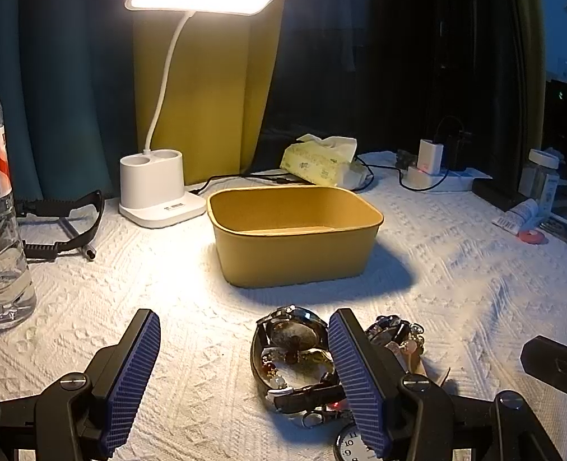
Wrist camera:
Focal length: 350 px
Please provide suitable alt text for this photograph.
A gripper reaches towards a pile of watches and jewellery on a lamplit table.
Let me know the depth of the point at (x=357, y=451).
roughly 15.8 centimetres
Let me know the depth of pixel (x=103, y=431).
roughly 6.1 centimetres
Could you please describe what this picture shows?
The picture shows a robot gripper's black fingers over a table with a white textured cloth, where a pile of watches and jewellery lies in front of a yellow container, with a lit white lamp, a pack of tissues and dark curtains behind.
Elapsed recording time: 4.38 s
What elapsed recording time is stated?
4.38 s
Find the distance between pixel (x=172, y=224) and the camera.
roughly 40.7 centimetres
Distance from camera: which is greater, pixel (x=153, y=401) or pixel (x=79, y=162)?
pixel (x=79, y=162)
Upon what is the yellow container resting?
The yellow container is resting on a table covered with a white textured cloth.
